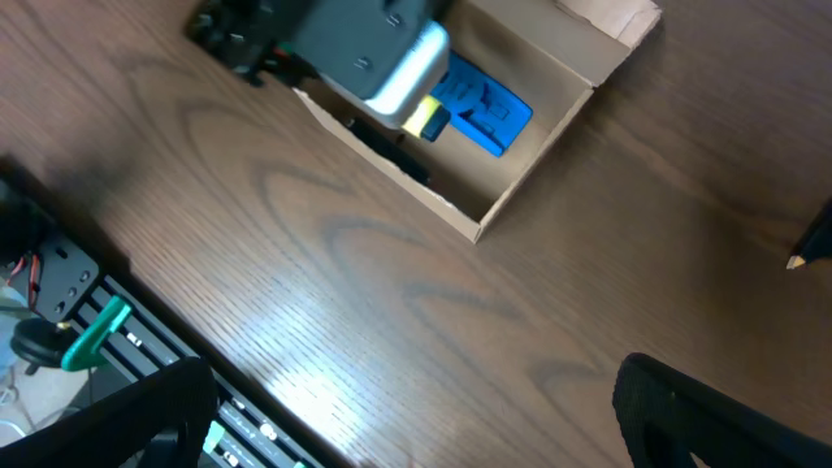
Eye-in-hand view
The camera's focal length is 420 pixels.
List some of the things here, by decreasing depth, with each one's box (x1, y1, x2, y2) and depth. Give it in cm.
- blue plastic object: [432, 53, 533, 157], 39.4 cm
- green clamp: [61, 296, 133, 372], 38.5 cm
- black pencil: [786, 200, 832, 269], 35.8 cm
- cardboard box: [296, 0, 660, 242], 31.1 cm

